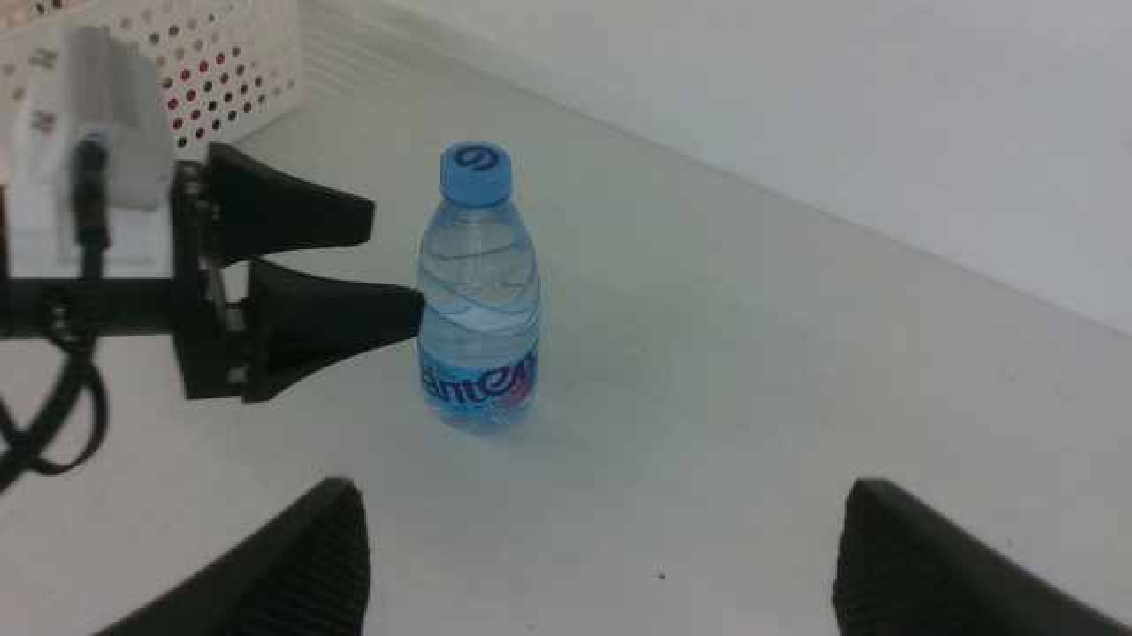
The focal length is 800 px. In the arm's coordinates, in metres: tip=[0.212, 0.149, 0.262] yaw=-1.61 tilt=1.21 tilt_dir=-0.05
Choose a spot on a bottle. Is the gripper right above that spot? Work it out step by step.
Bottle: pixel (480, 292)
Where the gripper would land: below the image
Offset right in the image ~ -0.043 m
Offset up in the image ~ 0.229 m
Image right, in the arm's axes = (cos(yaw), sin(yaw)) = (cos(-1.61), sin(-1.61)) = (-0.039, -0.999)
Image up, in the arm's axes = (-sin(yaw), cos(yaw)) = (0.999, -0.039)
Move = offset right * image right + offset up * image up = -0.043 * (-0.039, -0.999) + 0.229 * (0.999, -0.039) = (0.230, 0.034) m
New position = tip + move = (0.212, 0.149) + (0.230, 0.034) = (0.442, 0.183) m
Length of the move = sqrt(0.230**2 + 0.034**2) = 0.232 m
Lined up (within 0.02 m)? 0.232 >= 0.02, so no
